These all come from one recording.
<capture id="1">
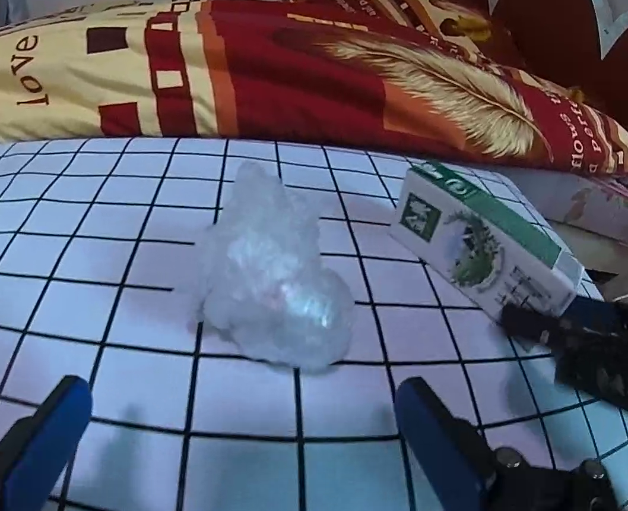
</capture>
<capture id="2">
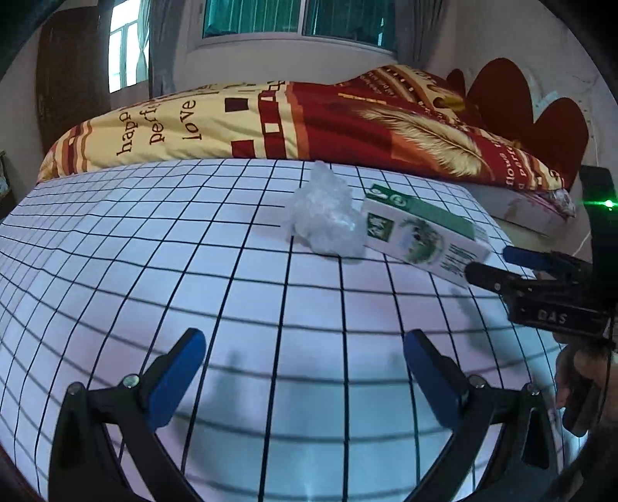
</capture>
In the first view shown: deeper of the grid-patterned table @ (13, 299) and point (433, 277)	point (433, 277)
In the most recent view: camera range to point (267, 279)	192 millimeters
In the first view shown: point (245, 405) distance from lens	140 millimeters
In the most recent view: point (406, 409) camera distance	119 millimeters
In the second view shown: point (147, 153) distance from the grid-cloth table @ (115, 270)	334 millimeters
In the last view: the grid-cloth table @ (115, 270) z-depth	179 millimeters
